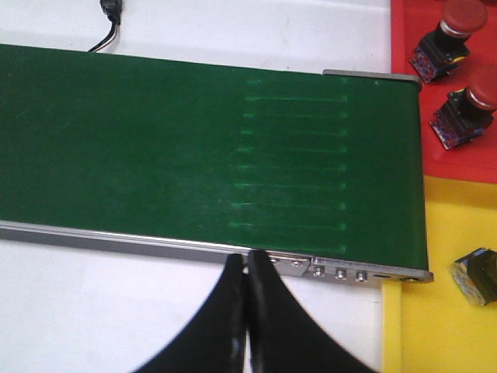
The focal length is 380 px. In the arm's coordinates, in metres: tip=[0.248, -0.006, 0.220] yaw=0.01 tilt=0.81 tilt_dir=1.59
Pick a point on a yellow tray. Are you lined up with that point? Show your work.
Yellow tray: at (436, 333)
Spot straight below the gripper: (259, 323)
Error right in the image: about 0.135 m
Error up in the image: about -0.003 m
Image right, in the arm's axes = (cos(yaw), sin(yaw)) = (cos(0.01), sin(0.01)) = (1.000, 0.010)
Image up, in the arm's axes = (-sin(yaw), cos(yaw)) = (-0.010, 1.000)
Move = error right * image right + error up * image up = 0.135 * (1.000, 0.010) + (-0.003) * (-0.010, 1.000) = (0.135, -0.002) m
Target = tip + move = (0.248, -0.006) + (0.135, -0.002) = (0.383, -0.008) m
Distance to move = sqrt(0.135^2 + (-0.002)^2) = 0.135 m
Lined up (within 0.02 m)? 0.135 >= 0.02, so no
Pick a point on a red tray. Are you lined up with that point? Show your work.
Red tray: at (471, 162)
Spot straight below the gripper: (259, 323)
Error right in the image: about 0.195 m
Error up in the image: about 0.139 m
Image right, in the arm's axes = (cos(yaw), sin(yaw)) = (cos(0.01), sin(0.01)) = (1.000, 0.010)
Image up, in the arm's axes = (-sin(yaw), cos(yaw)) = (-0.010, 1.000)
Move = error right * image right + error up * image up = 0.195 * (1.000, 0.010) + 0.139 * (-0.010, 1.000) = (0.194, 0.141) m
Target = tip + move = (0.248, -0.006) + (0.194, 0.141) = (0.442, 0.135) m
Distance to move = sqrt(0.194^2 + 0.141^2) = 0.240 m
Lined up (within 0.02 m)? 0.240 >= 0.02, so no
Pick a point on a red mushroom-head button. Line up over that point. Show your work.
Red mushroom-head button: at (484, 77)
Spot straight below the gripper: (259, 323)
Error right in the image: about 0.178 m
Error up in the image: about 0.173 m
Image right, in the arm's axes = (cos(yaw), sin(yaw)) = (cos(0.01), sin(0.01)) = (1.000, 0.010)
Image up, in the arm's axes = (-sin(yaw), cos(yaw)) = (-0.010, 1.000)
Move = error right * image right + error up * image up = 0.178 * (1.000, 0.010) + 0.173 * (-0.010, 1.000) = (0.176, 0.175) m
Target = tip + move = (0.248, -0.006) + (0.176, 0.175) = (0.424, 0.169) m
Distance to move = sqrt(0.176^2 + 0.175^2) = 0.248 m
Lined up before the move (within 0.02 m)? 0.248 >= 0.02, so no
